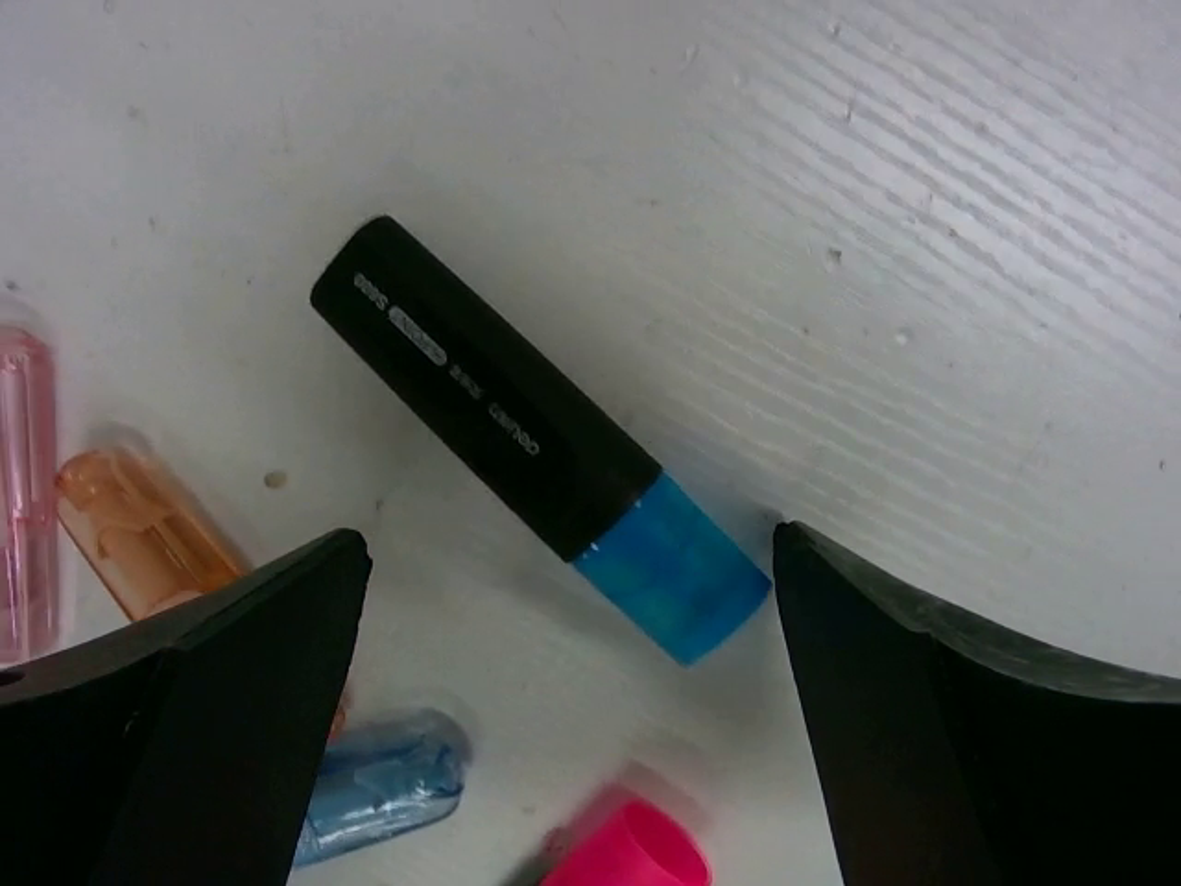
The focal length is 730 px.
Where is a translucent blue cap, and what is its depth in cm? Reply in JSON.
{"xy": [661, 563], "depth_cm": 13.7}
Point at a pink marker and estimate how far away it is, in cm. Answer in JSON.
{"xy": [26, 364], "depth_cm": 15.5}
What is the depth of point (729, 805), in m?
0.168
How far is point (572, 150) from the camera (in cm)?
13.6
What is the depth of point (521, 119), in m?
0.135
